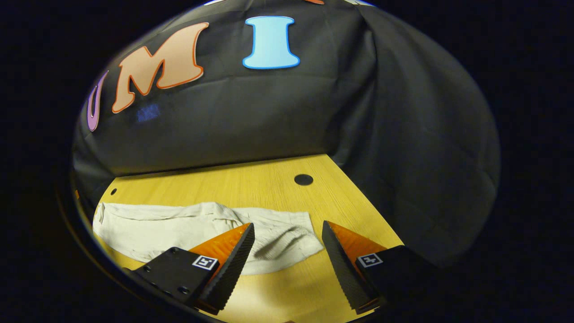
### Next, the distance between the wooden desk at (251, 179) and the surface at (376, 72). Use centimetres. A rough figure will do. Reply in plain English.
The vector from the wooden desk at (251, 179) to the surface at (376, 72) has a length of 65 cm.

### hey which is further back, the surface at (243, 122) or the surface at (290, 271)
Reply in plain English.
Of the pair the surface at (243, 122) and the surface at (290, 271), the one farther out is the surface at (243, 122).

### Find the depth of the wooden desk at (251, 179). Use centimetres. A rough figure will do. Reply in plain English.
Measured from the camera, the wooden desk at (251, 179) is 41 cm away.

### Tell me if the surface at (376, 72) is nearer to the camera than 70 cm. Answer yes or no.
yes

